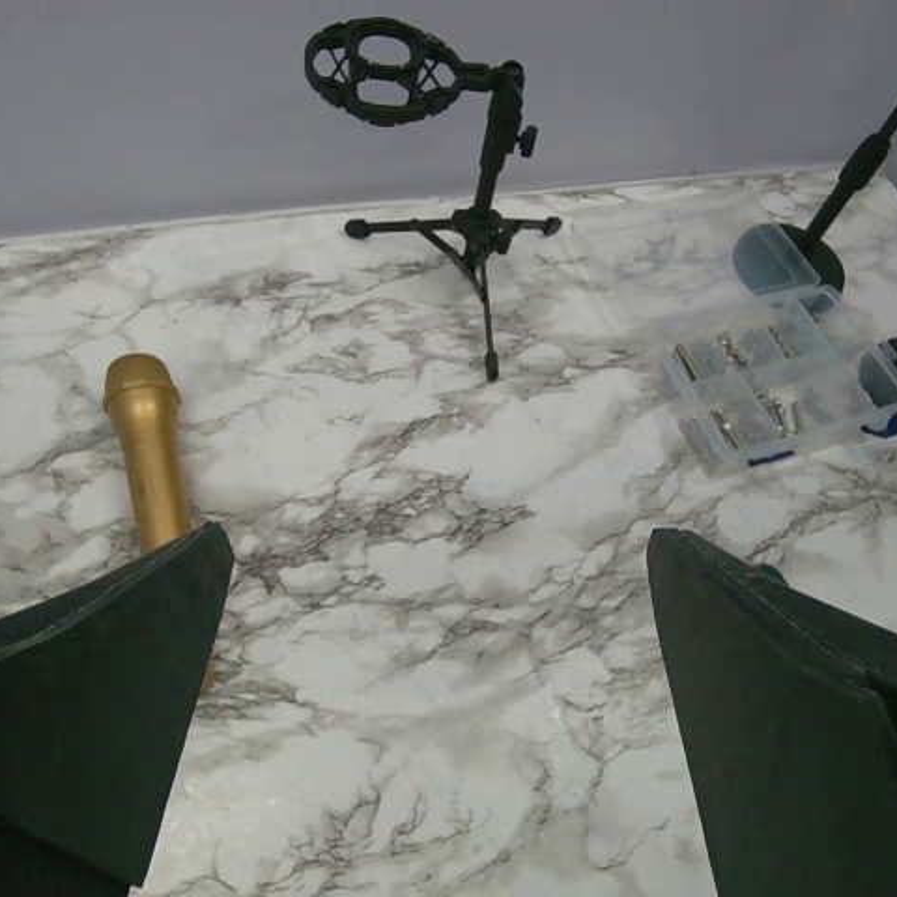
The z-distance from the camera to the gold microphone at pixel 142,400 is 19.0 inches.
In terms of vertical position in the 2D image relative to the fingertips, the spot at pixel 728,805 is further down.
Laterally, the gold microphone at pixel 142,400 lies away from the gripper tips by 8.4 inches left.
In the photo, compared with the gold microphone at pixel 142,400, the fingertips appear lower.
